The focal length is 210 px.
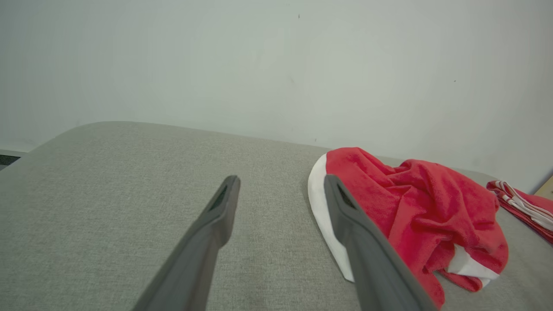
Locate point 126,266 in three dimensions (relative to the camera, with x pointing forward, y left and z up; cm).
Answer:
(16.2, 11.7, -9.1)

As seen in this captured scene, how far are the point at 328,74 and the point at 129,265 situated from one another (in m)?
0.62

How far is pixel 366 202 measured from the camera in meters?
0.22

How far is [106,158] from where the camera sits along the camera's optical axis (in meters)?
0.27

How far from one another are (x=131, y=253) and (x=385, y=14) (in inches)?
28.78

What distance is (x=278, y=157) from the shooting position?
351mm

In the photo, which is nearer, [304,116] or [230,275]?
[230,275]

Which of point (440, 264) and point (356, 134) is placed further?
point (356, 134)

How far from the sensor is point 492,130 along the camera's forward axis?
0.82 meters

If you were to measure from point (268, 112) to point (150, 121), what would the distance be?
360mm

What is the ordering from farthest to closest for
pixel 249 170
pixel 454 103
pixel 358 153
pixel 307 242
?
pixel 454 103 → pixel 249 170 → pixel 358 153 → pixel 307 242

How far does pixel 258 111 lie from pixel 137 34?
0.37 m

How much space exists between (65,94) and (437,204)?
85.0cm

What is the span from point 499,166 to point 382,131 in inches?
28.33

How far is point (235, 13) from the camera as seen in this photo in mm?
522

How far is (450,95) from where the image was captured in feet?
2.33

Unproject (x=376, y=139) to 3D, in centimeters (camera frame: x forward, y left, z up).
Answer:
(77.3, -36.8, 4.2)

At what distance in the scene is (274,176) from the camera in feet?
0.97

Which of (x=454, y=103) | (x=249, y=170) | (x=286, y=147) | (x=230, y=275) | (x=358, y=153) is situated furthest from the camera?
(x=454, y=103)

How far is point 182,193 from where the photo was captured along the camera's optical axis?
0.24 metres

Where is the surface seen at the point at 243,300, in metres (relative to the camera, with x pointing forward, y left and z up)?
(0.158, 0.024, -0.113)

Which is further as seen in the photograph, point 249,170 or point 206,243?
point 249,170

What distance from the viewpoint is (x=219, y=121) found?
0.66 m
